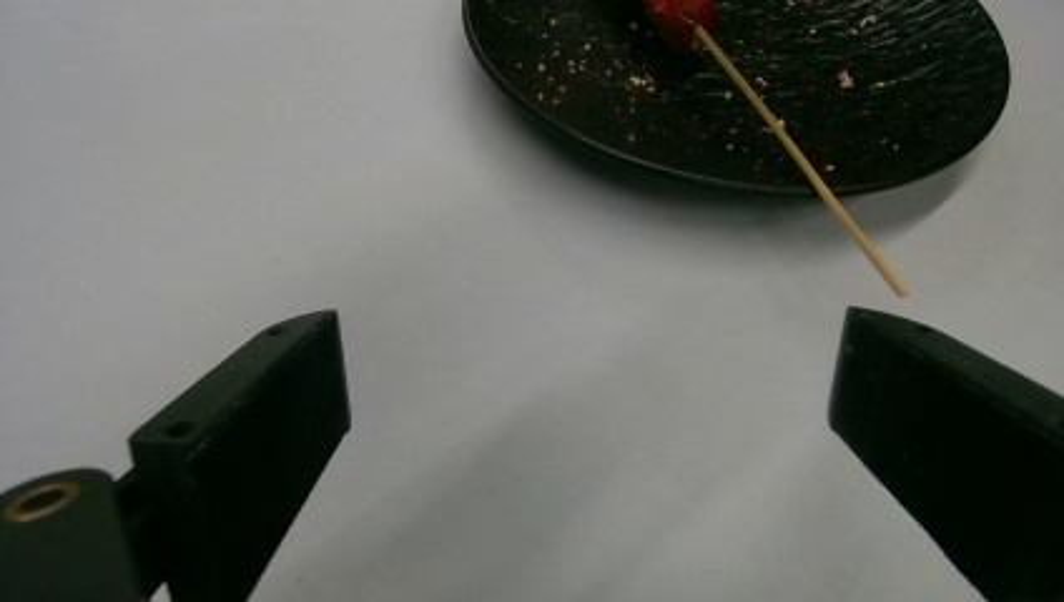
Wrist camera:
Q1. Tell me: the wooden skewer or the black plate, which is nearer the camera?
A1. wooden skewer

